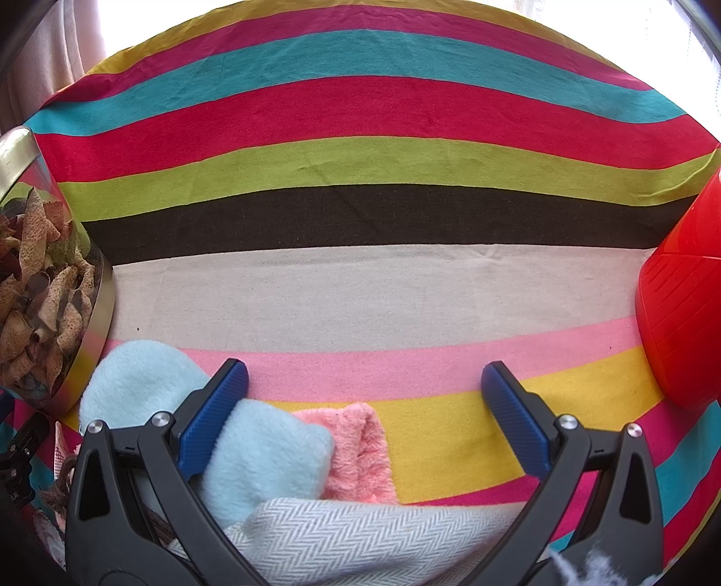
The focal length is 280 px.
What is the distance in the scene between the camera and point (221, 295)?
13.3 cm

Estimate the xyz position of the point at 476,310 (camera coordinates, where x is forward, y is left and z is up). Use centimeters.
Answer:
(13.0, -5.5, -1.4)

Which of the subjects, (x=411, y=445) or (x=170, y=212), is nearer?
(x=411, y=445)

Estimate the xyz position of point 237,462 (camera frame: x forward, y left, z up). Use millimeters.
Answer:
(74, 45, -63)

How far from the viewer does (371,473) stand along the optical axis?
0.10m

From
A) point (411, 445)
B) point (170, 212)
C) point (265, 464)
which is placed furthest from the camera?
point (170, 212)

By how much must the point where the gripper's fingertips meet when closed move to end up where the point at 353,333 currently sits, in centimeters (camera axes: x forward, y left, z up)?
(-0.3, 0.7, 1.3)

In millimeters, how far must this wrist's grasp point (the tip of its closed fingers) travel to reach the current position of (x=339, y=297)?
33

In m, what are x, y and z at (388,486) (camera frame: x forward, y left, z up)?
(0.096, -0.010, -0.088)

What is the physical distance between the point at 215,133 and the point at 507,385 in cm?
25.8

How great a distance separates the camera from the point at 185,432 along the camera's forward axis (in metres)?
0.07

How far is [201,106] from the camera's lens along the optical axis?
186mm

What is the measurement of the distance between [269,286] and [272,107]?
15.5 cm

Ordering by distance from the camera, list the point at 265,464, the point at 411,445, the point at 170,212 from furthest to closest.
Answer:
the point at 170,212, the point at 411,445, the point at 265,464

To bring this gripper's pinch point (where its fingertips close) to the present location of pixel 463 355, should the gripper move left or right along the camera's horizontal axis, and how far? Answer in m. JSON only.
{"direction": "right", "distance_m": 0.044}

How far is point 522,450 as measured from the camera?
0.07m

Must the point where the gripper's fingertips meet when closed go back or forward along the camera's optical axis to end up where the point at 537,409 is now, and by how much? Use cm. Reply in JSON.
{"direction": "back", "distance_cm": 5.3}

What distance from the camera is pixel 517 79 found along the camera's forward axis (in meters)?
0.19

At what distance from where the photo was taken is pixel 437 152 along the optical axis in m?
0.18

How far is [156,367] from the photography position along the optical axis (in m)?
0.10

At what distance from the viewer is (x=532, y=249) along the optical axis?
0.491 feet

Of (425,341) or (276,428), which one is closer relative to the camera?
(276,428)

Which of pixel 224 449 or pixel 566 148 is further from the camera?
pixel 566 148

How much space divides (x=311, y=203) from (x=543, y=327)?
0.492 feet

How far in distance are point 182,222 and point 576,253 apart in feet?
0.88

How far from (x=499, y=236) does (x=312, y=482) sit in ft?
0.52

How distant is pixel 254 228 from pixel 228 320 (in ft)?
0.18
